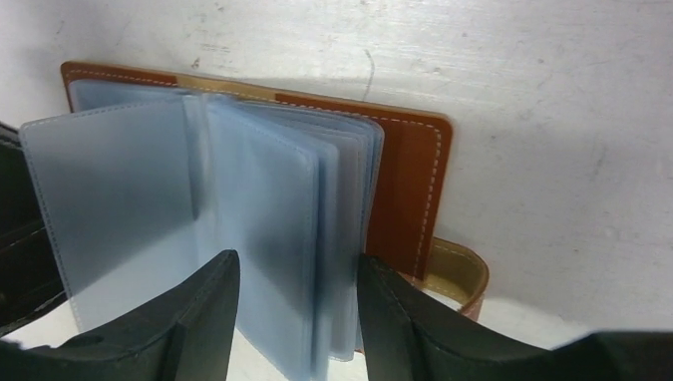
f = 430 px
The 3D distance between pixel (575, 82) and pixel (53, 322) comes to 13.1 in.
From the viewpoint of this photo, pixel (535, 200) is 5.2 in away.
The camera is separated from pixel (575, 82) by 4.6 in.
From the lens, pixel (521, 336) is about 6.1 in away.
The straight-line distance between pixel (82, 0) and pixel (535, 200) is 7.0 in.
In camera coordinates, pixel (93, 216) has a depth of 5.4 in.
